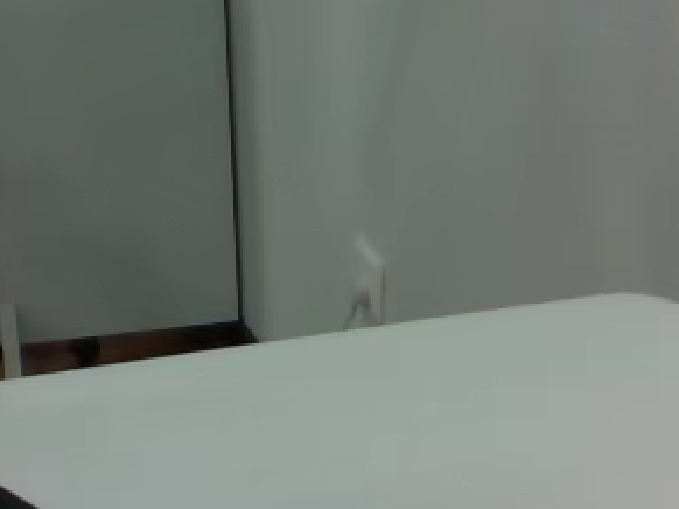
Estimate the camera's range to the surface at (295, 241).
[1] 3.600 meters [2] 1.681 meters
2
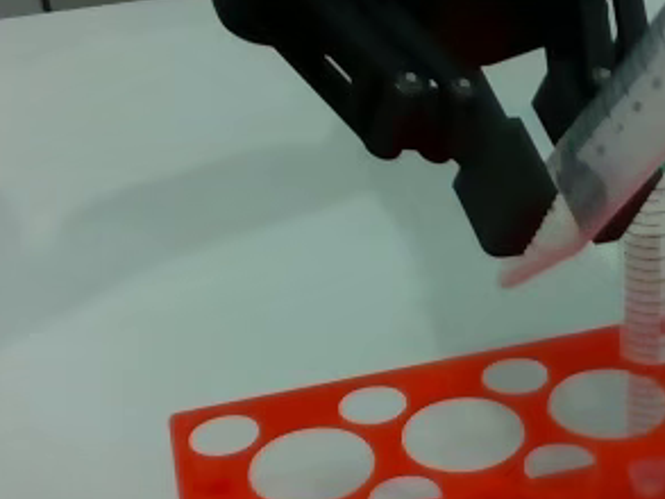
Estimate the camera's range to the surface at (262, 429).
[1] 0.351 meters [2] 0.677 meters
1
